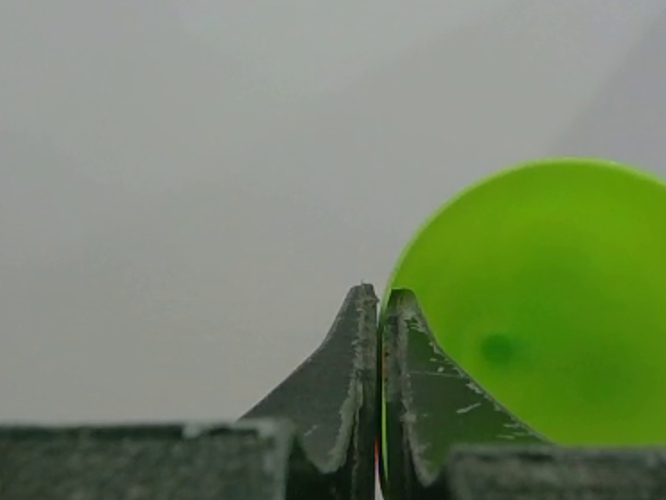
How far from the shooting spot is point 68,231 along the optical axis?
472 millimetres

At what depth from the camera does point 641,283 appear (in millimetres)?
158

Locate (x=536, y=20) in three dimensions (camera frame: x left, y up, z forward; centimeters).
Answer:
(-18.4, 20.7, 61.0)

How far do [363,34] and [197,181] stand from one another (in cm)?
17.5

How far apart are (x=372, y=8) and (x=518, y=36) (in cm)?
14.7

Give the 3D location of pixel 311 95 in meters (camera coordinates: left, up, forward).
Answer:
(0.016, 0.118, 0.530)

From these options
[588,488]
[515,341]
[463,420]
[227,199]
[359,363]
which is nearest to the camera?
[588,488]

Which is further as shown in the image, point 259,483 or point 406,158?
point 406,158

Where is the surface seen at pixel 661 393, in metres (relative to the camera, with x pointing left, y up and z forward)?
(-0.076, -0.033, 0.158)

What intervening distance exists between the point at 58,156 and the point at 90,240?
0.193 ft

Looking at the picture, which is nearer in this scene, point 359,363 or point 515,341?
point 359,363

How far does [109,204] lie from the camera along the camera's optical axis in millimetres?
480

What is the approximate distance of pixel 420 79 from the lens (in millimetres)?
566

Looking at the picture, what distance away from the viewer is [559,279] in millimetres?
168

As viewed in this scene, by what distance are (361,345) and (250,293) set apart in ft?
1.382

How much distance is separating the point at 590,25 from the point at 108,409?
0.530m

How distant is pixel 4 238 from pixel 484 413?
43.8 cm

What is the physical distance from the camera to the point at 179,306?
50.4 cm

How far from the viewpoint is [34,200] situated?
0.462m

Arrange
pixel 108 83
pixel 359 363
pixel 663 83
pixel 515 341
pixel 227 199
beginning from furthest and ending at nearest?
1. pixel 663 83
2. pixel 227 199
3. pixel 108 83
4. pixel 515 341
5. pixel 359 363

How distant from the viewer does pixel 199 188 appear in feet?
1.651

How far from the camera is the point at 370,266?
563mm

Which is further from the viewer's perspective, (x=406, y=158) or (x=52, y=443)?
(x=406, y=158)
